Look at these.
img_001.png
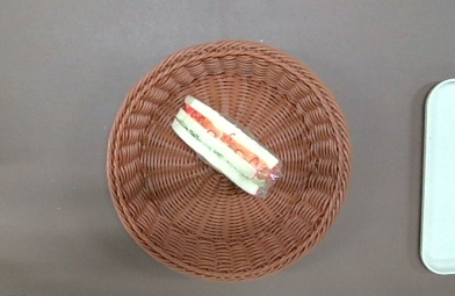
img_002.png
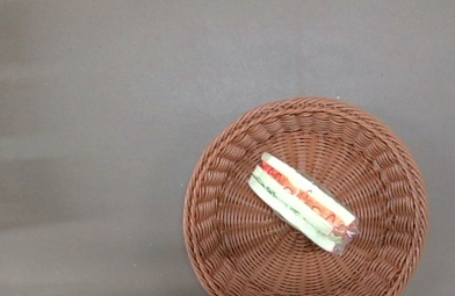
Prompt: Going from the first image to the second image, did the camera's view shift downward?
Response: no

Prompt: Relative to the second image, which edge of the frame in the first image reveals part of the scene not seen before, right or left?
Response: right

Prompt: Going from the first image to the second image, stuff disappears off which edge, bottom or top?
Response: bottom

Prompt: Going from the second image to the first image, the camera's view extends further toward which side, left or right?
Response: right

